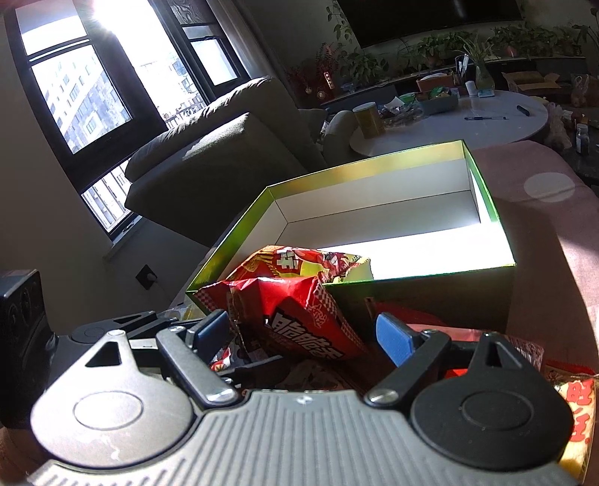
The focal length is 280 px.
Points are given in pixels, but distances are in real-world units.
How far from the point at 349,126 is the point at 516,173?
80.2cm

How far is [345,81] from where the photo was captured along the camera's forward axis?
2.039 metres

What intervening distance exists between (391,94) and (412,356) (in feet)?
7.641

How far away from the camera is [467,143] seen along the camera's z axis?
578 millimetres

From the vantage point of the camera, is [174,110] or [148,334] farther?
[174,110]

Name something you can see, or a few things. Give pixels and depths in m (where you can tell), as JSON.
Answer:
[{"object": "red snack bag", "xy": [296, 314], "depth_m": 0.151}, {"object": "yellow packet", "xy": [578, 423]}]

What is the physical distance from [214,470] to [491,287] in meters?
0.155

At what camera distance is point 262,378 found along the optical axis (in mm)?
145

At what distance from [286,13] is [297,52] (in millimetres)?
416

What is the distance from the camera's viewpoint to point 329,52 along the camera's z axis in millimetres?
1868

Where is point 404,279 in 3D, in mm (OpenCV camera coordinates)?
(57, 18, 149)

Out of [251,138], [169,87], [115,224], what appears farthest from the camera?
[169,87]

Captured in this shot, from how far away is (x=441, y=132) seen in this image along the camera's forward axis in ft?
2.259

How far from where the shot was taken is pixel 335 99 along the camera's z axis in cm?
207.0

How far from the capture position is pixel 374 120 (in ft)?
2.767

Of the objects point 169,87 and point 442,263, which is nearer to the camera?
point 442,263

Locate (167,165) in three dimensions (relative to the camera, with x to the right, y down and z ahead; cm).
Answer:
(-34.0, -20.8, 62.0)

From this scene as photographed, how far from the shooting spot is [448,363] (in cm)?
7.8
